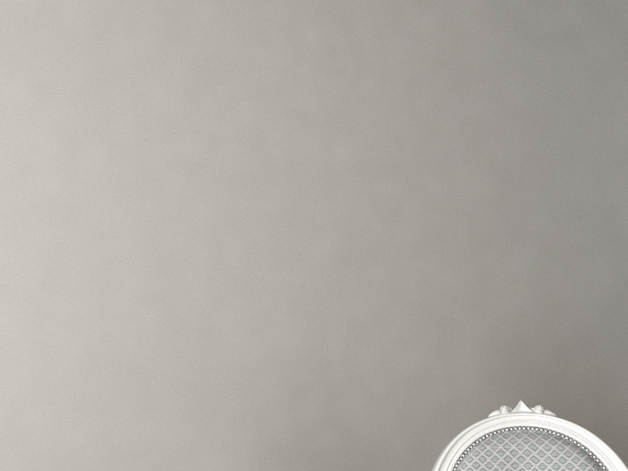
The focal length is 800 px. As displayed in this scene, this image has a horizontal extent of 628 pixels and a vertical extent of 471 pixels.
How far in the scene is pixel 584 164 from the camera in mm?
3793

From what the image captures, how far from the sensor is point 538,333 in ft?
12.0

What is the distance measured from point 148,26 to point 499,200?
1.70 m

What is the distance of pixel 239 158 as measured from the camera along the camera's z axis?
3.13 m

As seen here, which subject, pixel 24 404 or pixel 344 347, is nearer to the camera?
pixel 24 404

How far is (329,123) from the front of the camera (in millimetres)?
3287

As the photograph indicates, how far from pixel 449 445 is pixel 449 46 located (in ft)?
8.12

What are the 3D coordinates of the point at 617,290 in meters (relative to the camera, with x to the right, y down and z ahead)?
(1.41, 0.26, 3.83)

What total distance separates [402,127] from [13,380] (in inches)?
73.3

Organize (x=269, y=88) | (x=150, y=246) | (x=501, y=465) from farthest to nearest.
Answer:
(x=269, y=88)
(x=150, y=246)
(x=501, y=465)

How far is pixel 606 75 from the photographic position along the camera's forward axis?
387cm

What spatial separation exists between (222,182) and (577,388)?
1.89 meters

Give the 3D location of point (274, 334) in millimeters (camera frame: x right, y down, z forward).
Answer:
(-157, 392, 3150)

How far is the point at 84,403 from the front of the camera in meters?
2.85

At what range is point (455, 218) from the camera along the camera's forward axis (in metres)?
3.50

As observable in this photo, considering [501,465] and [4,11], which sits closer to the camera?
[501,465]

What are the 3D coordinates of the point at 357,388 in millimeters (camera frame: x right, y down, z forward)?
(174, 625, 3280)

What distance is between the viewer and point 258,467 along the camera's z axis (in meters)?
3.10

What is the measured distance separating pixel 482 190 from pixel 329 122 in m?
0.78

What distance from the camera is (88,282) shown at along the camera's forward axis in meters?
2.87

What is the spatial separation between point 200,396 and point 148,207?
75cm

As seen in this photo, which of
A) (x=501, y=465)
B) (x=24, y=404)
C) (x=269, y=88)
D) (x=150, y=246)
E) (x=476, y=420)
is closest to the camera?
(x=501, y=465)

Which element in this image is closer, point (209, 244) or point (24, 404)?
point (24, 404)
